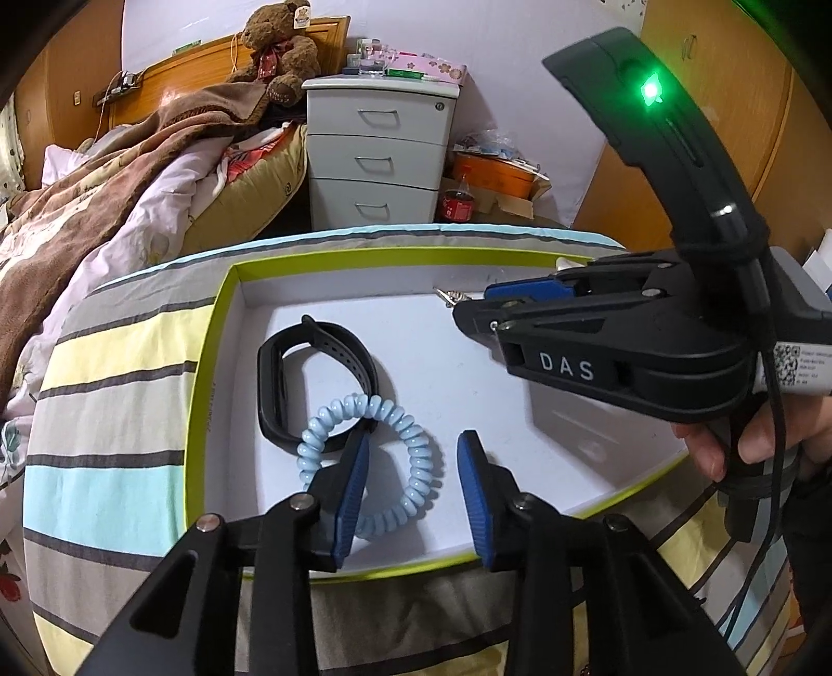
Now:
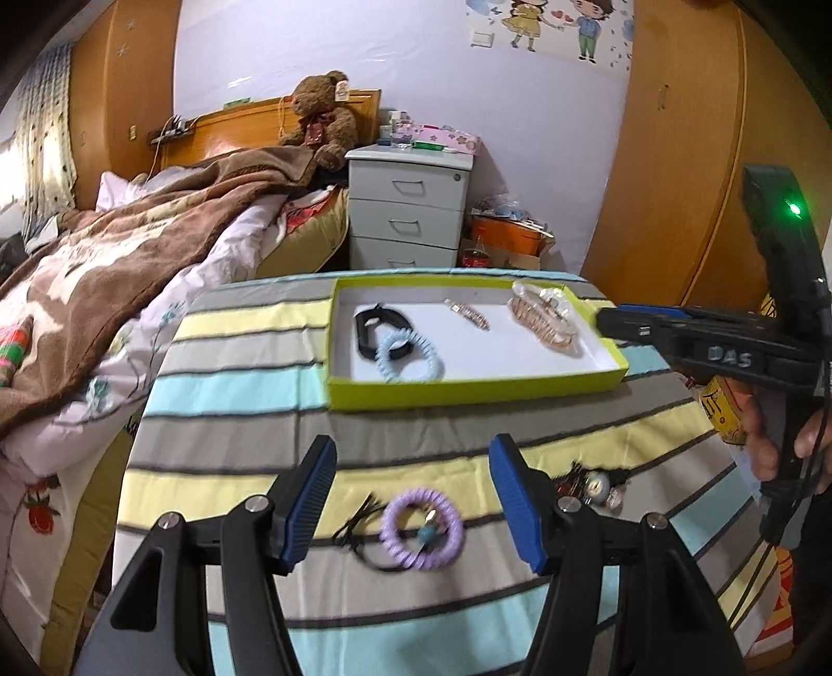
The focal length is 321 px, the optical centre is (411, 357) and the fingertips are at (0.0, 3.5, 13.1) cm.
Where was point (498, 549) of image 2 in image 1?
out of view
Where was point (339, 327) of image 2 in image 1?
[237, 361]
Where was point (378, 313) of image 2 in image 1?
[308, 333]
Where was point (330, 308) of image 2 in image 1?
[209, 323]
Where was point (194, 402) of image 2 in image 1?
[58, 518]
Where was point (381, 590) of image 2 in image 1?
out of view
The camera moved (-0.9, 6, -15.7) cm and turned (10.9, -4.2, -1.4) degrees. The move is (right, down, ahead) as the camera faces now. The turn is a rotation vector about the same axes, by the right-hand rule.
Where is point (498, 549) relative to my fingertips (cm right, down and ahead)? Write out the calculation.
In image 1: out of view, so can't triangulate
Depth by eye: about 16.9 cm
Right of the camera: about 5.4 cm
Down from the camera: about 12.0 cm
Offset = (right, down, depth) - fingertips = (5.4, 12.0, 16.9) - (0.0, 3.5, 13.1) = (5.4, 8.5, 3.8) cm
Between the fingers? no
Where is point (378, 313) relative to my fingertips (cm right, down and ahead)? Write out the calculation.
In image 1: (308, 333)
Lens distortion: small
Corrected for the turn = (308, 333) rotated by (-10.9, 4.2, 1.4) degrees = (333, 392)
Shift in y = 392 - 313 = 79 px
Pixels from centre = 392 - 357 = 35 px
Depth = (focal length * move down - pixels from centre * move ahead) / shift = (321 * 6 - 35 * (-15.7)) / 79 = (1926 - (-549.5)) / 79 = 2475.5 / 79 = 31.3 cm
Right of the camera = (x - centre x) * depth / focal length = (378 - 411) * 31.3 / 321 = -3.2 cm
Down from the camera = (y - centre y) * depth / focal length = (313 - 357) * 31.3 / 321 = -4.3 cm
Offset = (right, down, depth) - fingertips = (-3.2, -4.3, 31.3) - (0.0, 3.5, 13.1) = (-3.2, -7.8, 18.2) cm
Between the fingers? no
